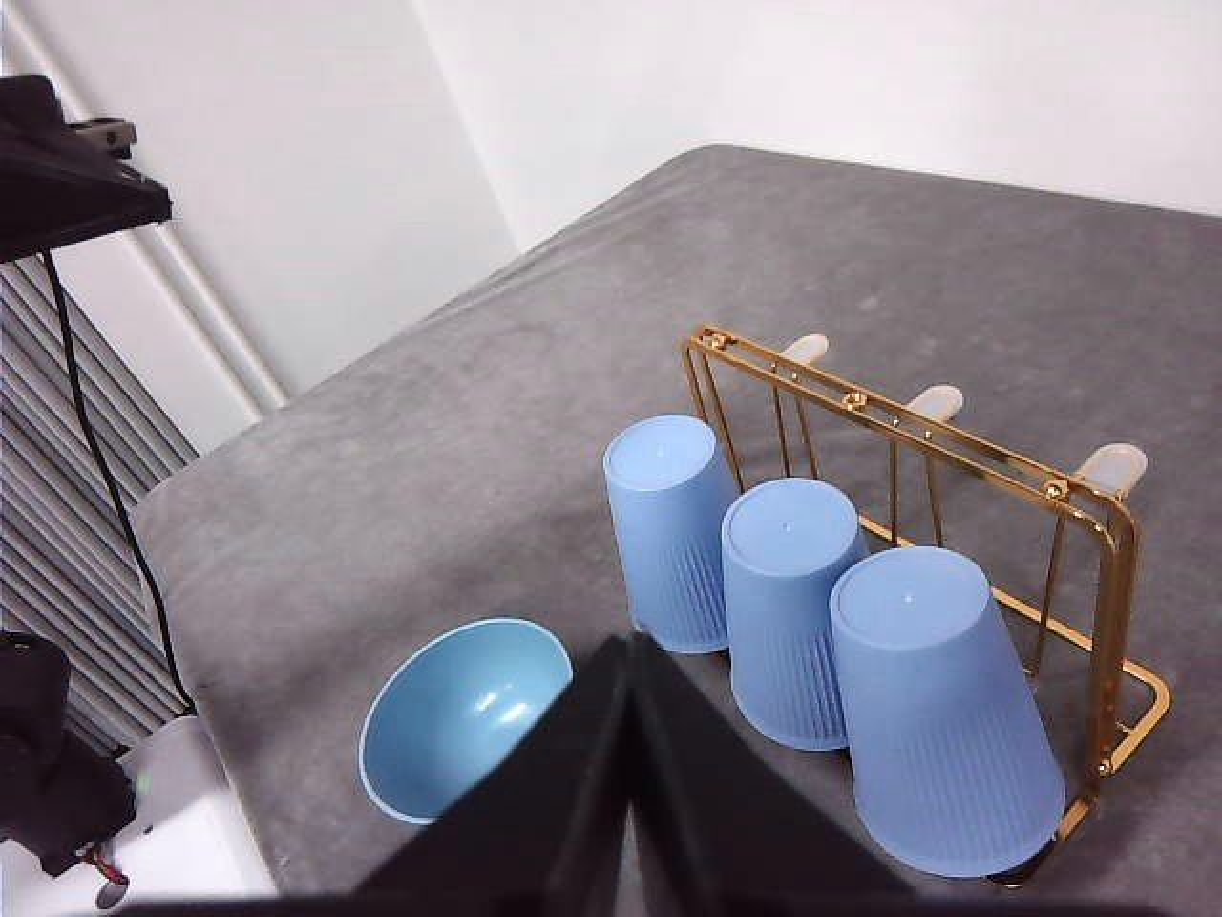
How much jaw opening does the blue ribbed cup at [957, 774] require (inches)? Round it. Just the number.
3
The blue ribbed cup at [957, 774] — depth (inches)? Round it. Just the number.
12
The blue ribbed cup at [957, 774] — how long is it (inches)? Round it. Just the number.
5
